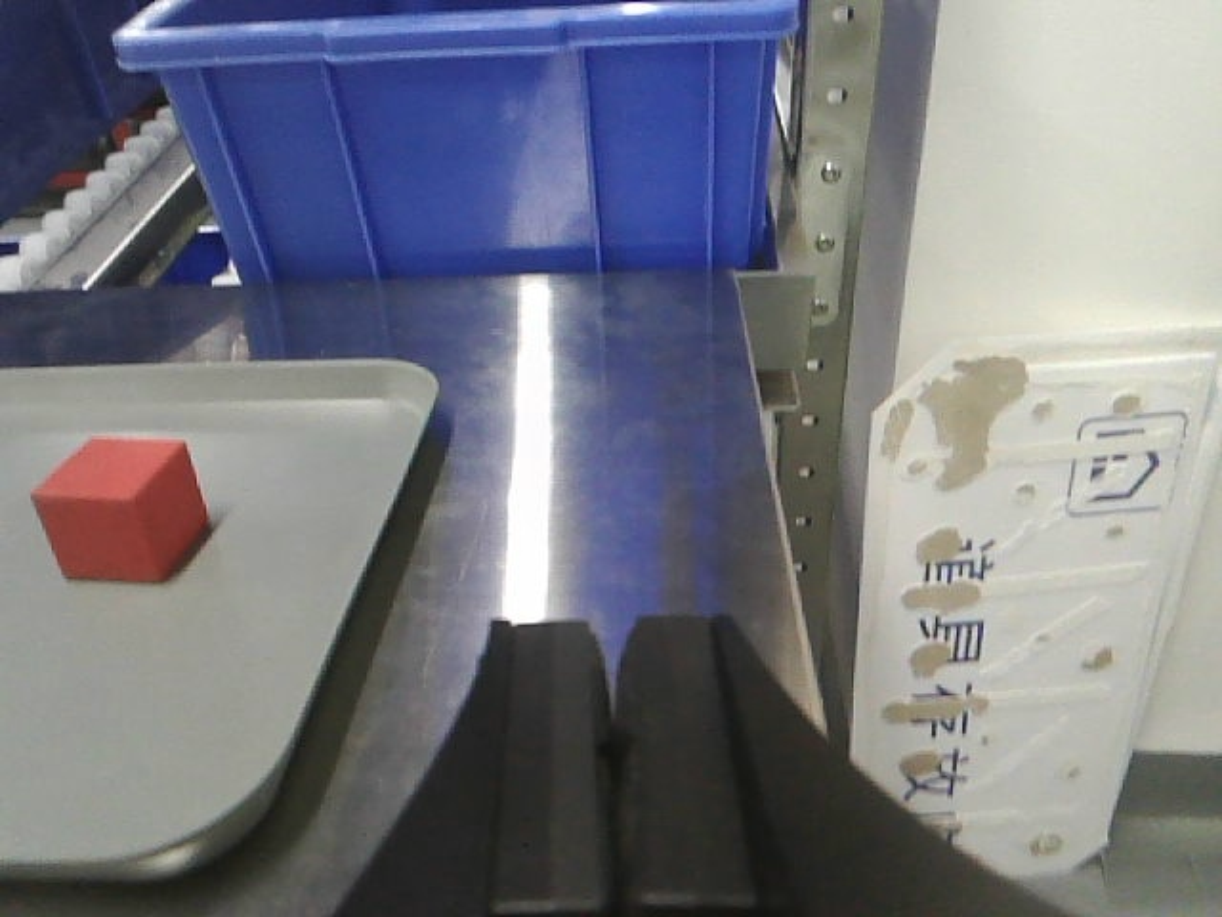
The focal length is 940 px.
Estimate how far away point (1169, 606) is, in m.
0.944
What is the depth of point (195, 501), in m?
0.338
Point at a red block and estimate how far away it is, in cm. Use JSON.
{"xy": [121, 505], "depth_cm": 30.4}
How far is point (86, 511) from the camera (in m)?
0.307
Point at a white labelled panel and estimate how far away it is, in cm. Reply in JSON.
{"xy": [1012, 595], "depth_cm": 92.1}
